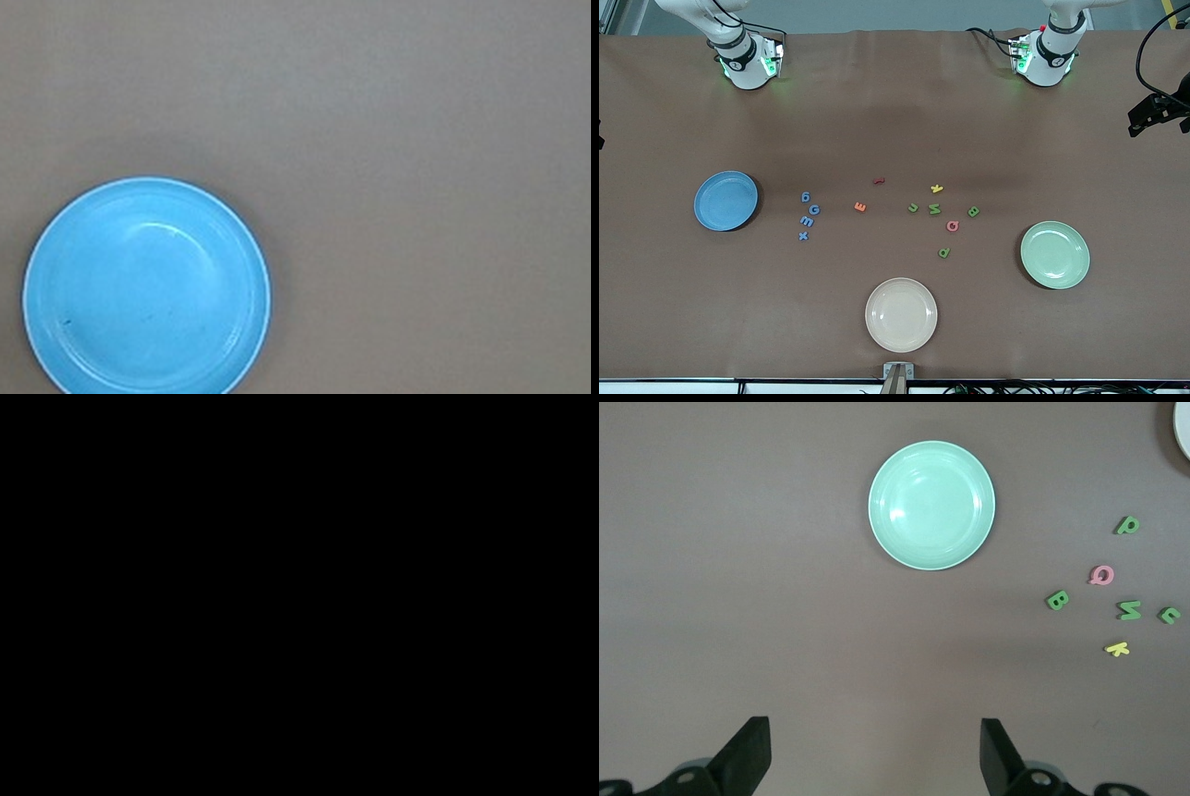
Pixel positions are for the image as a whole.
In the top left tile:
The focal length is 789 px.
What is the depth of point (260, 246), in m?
0.659
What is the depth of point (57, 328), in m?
0.644
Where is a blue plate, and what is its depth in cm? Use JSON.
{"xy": [147, 301], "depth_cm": 65.0}
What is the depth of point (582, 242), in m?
0.669
